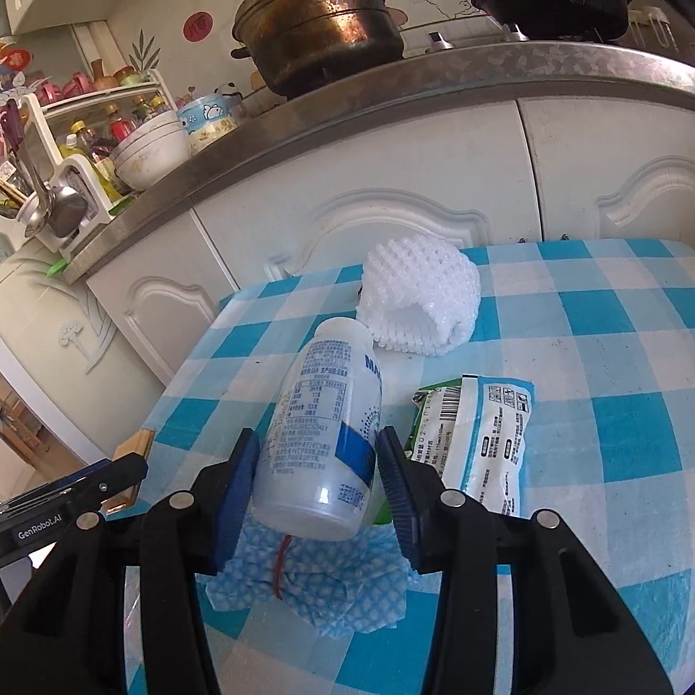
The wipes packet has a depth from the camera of 148mm.
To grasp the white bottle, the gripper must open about 37mm.
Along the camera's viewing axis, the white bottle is 94mm out.
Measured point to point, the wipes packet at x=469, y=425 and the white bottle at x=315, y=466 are 92mm apart.
